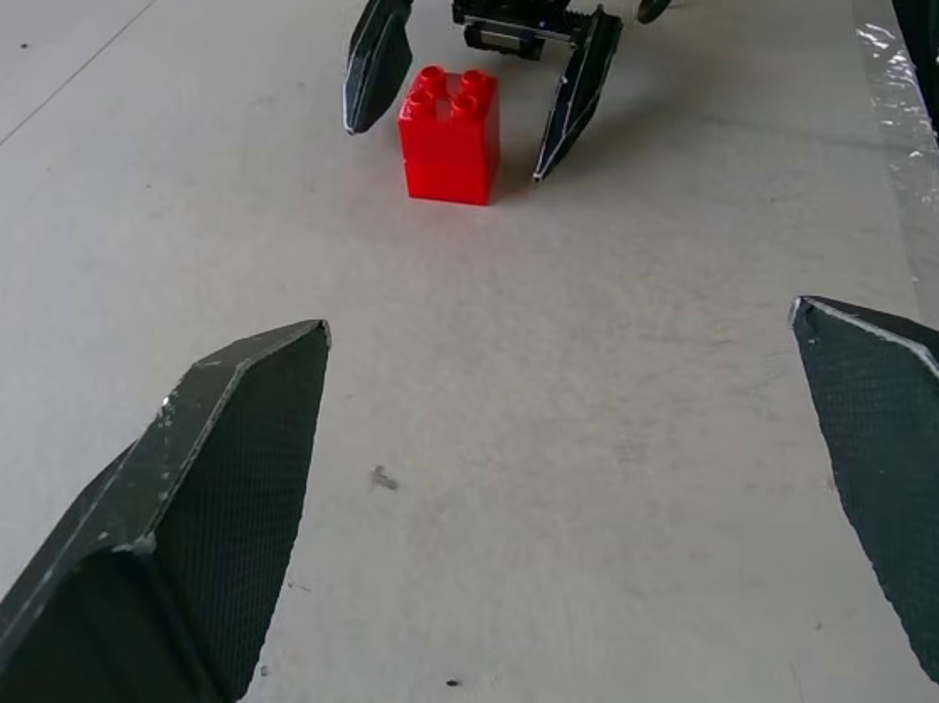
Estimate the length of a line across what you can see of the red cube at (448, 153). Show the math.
Actual size ≈ 4.8 cm
Opposite edges: (448, 73), (448, 200)
Size in the image = 200 - 73 = 127 px
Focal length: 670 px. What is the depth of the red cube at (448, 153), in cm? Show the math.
Distance = focal length * actual size / size in the image = 670 * 4.8 / 127 = 25.3 cm
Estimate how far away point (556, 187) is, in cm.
25.9
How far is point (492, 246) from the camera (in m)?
0.241
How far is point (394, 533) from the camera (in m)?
0.175
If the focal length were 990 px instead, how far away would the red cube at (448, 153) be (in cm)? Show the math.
Distance = focal length * actual size / size in the image = 990 * 4.8 / 127 = 37.4 cm
